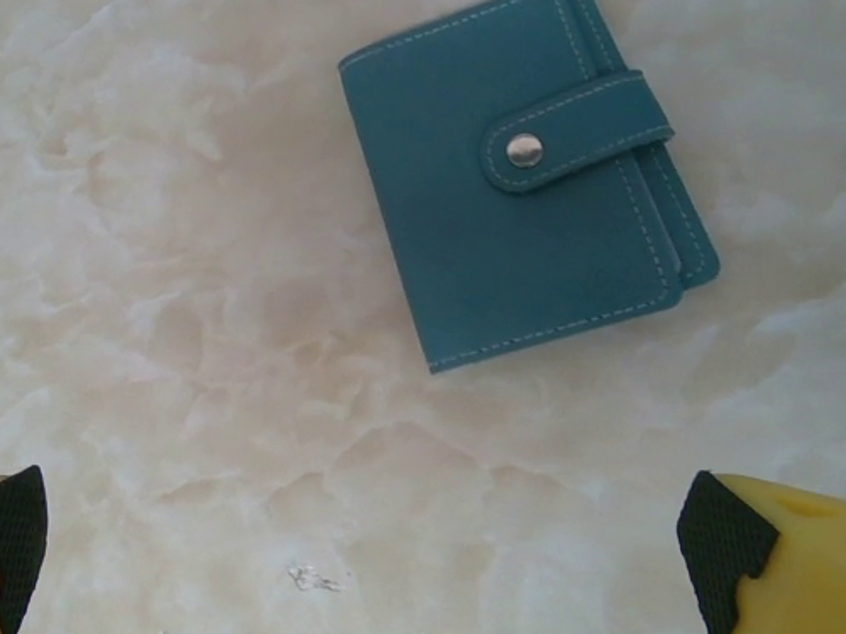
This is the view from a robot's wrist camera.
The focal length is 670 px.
Q: How far does the hand need to go straight ahead to be even with the wallet near (x=542, y=217), in centimetres? Round it.
A: Roughly 10 centimetres.
Q: lateral offset of the wallet near (x=542, y=217) from the gripper fingers, in centimetres? Round it.
A: Right: 5 centimetres.
Q: how far left-right is the small snap near (x=521, y=149) relative to the hand
Answer in centimetres. Round it.
A: Right: 5 centimetres.
Q: Estimate how far from the lens the small snap near (x=521, y=149) is. Answer in centimetres. Round it.
A: Roughly 19 centimetres.
